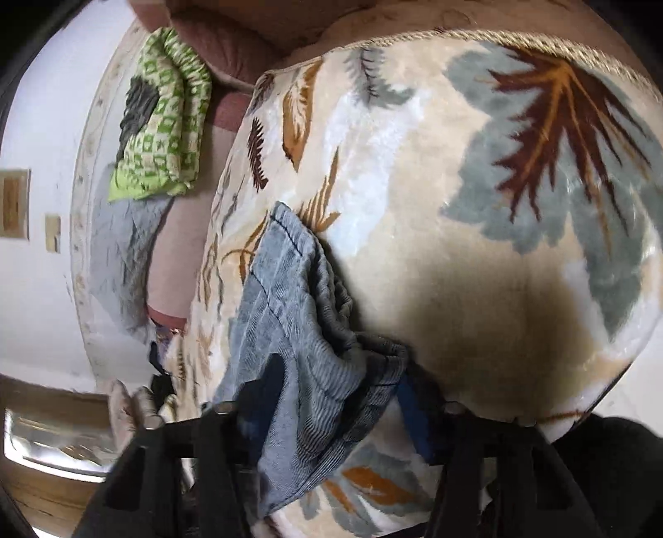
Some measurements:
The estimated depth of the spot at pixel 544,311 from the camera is 7 cm.
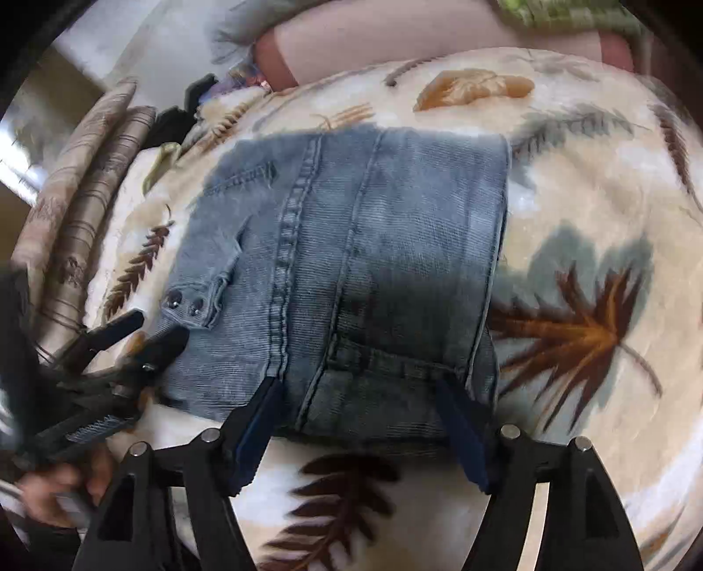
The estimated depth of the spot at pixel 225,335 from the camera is 16 cm.
